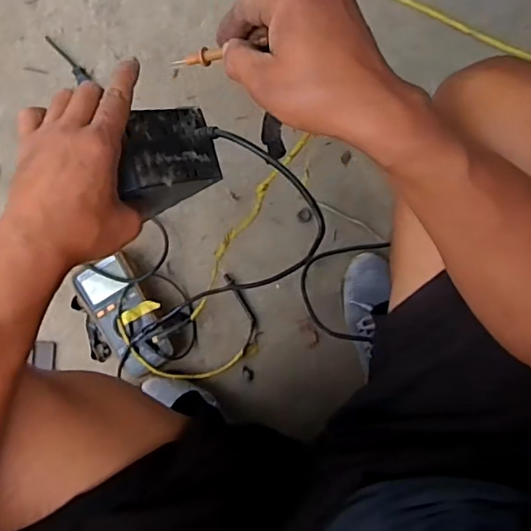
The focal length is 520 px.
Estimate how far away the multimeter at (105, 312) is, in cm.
75.1
